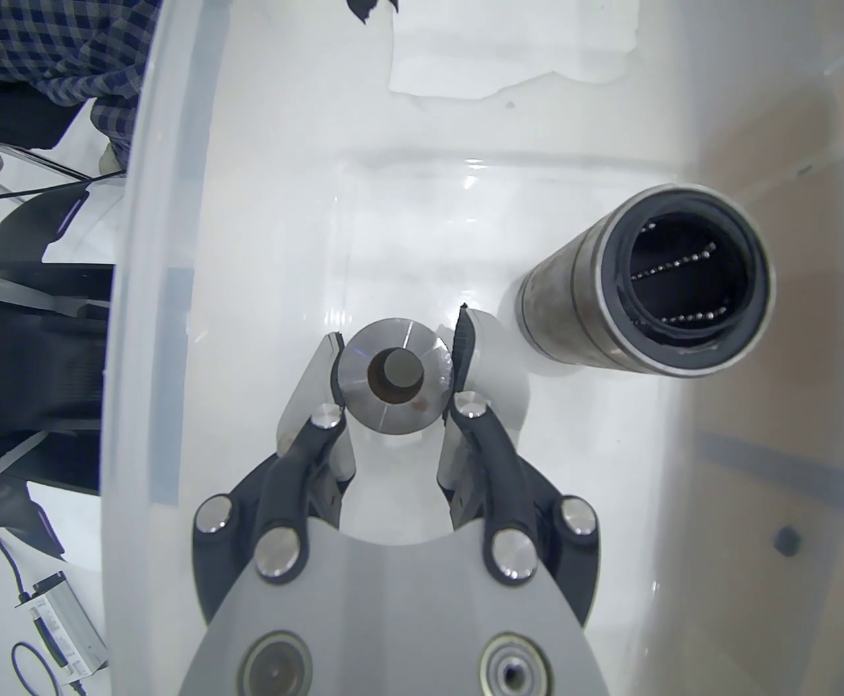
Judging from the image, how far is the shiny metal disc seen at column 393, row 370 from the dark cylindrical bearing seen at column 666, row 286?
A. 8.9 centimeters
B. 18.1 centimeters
A.
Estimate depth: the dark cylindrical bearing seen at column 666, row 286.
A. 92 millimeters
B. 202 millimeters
A.
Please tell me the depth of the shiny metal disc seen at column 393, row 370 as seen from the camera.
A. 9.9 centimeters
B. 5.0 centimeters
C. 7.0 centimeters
A.
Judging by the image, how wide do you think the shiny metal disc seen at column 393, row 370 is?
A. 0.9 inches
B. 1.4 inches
B.
